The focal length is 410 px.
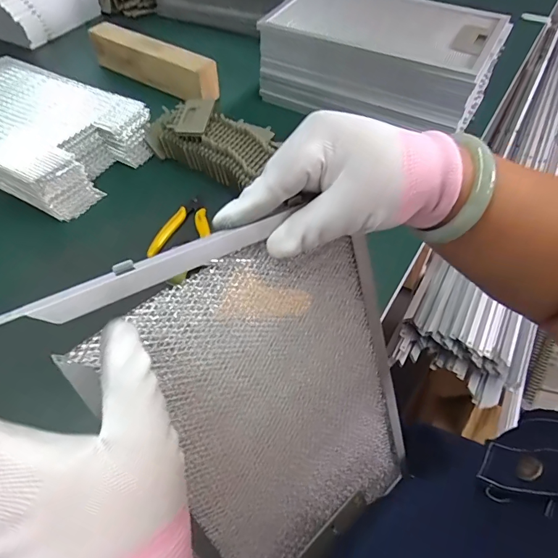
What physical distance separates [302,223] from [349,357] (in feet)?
0.46

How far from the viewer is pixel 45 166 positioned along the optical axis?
52.3cm

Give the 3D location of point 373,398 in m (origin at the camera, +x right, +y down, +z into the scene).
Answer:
(0.085, 0.107, 0.368)

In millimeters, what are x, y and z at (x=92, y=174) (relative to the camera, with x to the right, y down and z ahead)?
(-276, -155, 602)

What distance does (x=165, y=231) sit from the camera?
522 millimetres

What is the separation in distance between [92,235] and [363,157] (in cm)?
49.2

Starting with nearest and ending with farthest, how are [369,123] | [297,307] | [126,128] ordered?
1. [369,123]
2. [297,307]
3. [126,128]

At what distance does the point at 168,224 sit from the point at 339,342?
307mm

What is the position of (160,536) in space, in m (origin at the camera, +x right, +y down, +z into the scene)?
(-0.048, 0.105, 0.166)

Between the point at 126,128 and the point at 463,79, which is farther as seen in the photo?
the point at 126,128

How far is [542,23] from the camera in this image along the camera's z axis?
0.89 m

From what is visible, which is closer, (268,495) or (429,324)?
(268,495)

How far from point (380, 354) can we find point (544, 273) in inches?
5.40

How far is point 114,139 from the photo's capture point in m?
0.59

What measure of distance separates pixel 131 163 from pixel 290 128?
30.8 cm

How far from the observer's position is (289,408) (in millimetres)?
302

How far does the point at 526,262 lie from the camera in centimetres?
29.0

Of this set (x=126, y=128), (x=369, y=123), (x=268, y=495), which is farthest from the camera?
(x=126, y=128)

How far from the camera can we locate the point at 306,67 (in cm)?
63.4

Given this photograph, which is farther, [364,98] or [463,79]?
[364,98]

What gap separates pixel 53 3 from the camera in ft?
2.77

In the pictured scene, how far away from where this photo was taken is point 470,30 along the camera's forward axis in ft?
1.87

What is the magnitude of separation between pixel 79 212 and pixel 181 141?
17.3cm
